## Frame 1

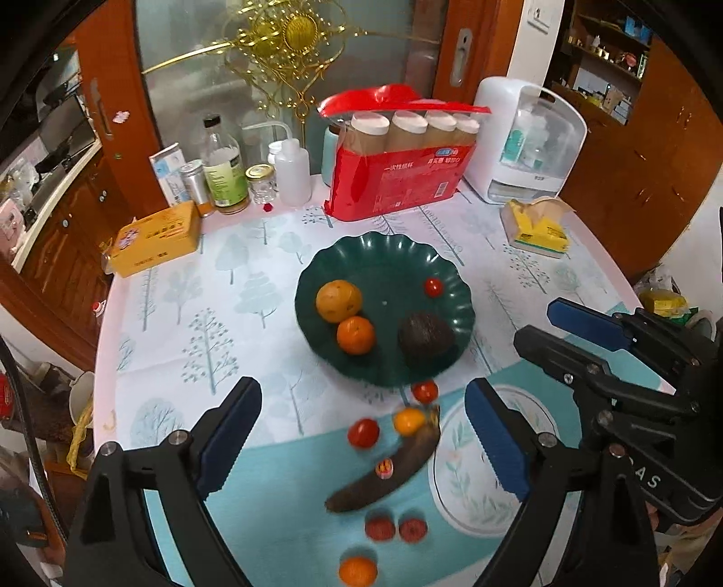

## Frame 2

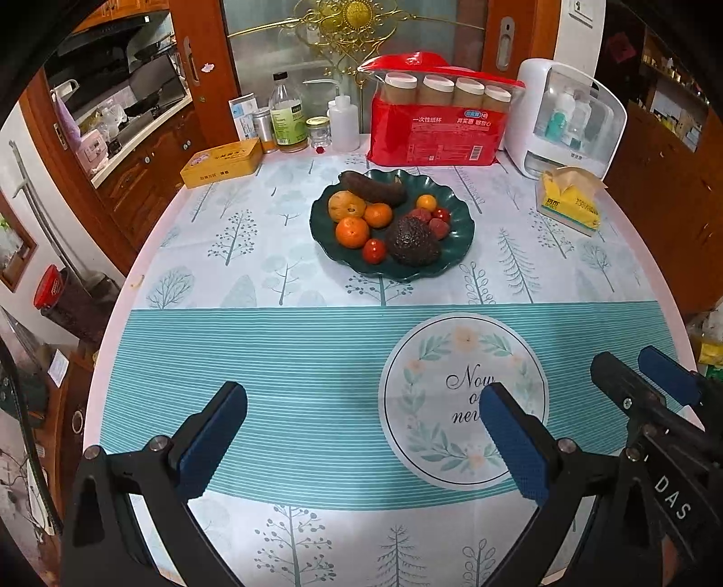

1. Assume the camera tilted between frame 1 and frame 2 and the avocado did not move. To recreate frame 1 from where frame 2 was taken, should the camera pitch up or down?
up
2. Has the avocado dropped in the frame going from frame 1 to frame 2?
no
